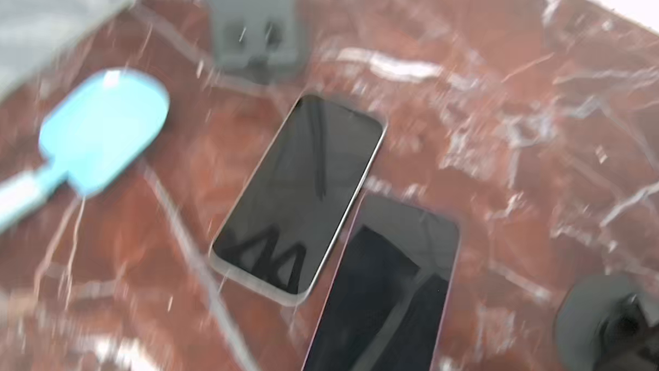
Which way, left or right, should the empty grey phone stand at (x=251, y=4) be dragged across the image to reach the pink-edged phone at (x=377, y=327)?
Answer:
Right
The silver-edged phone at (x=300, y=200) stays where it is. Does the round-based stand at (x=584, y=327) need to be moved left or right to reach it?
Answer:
Left
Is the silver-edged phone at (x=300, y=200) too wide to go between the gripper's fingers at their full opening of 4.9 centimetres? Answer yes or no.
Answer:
Yes
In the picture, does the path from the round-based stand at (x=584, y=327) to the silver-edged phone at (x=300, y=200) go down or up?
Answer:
Up
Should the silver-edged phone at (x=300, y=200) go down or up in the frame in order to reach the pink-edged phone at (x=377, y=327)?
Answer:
Down
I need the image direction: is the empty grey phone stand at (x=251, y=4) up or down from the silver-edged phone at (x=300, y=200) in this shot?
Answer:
Up
